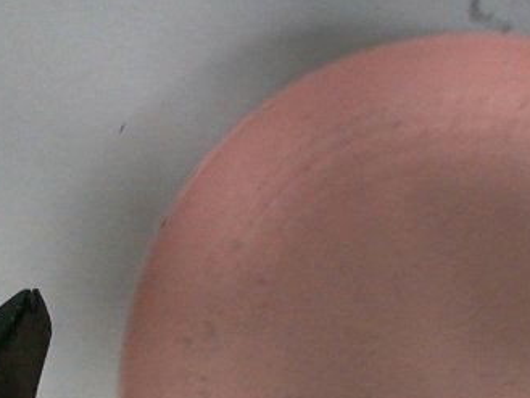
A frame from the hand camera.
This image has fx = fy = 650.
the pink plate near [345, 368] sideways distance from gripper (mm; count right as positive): 26
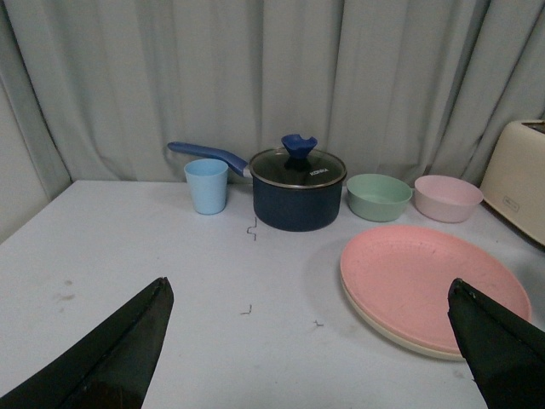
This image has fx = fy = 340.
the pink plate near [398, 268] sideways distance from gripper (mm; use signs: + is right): 173
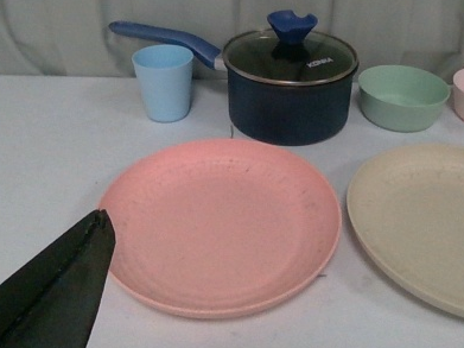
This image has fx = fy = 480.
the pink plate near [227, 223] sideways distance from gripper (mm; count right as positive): -33
